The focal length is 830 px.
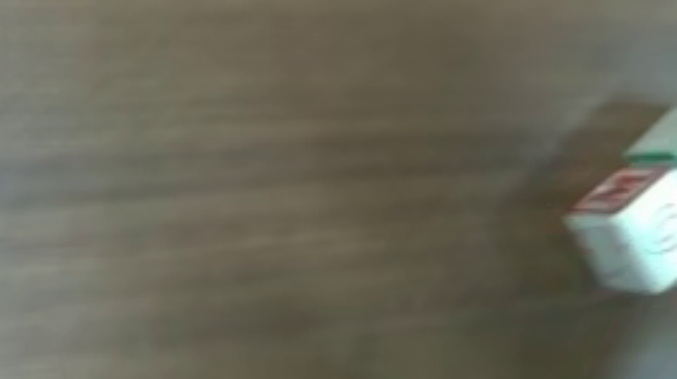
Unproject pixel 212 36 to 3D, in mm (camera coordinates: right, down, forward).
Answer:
(-37, -45, 244)

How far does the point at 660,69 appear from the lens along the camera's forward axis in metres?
0.294

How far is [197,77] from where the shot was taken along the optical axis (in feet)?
0.797

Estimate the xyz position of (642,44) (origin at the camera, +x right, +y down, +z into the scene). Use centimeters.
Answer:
(11.1, -5.3, 29.2)

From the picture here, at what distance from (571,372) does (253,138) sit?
134mm

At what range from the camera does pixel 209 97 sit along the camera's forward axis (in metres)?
0.244

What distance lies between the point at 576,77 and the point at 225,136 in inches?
4.90

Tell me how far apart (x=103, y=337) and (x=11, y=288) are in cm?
2.8

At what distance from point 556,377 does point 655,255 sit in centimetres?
5.5

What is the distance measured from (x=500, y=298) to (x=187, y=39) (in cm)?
13.0

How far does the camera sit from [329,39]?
0.255 metres

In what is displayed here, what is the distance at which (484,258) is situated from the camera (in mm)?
272

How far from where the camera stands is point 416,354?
0.868 ft

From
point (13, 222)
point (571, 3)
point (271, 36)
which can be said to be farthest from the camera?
point (571, 3)

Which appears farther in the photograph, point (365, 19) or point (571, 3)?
point (571, 3)

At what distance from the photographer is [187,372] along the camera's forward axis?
243mm

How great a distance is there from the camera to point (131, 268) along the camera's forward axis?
0.779 feet

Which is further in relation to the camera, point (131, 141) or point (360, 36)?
point (360, 36)

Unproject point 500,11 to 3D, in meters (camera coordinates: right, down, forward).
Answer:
(0.055, -0.060, 0.273)

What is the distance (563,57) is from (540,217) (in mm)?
56

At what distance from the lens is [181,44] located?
0.792ft

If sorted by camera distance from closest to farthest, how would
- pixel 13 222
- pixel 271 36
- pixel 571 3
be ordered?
pixel 13 222
pixel 271 36
pixel 571 3
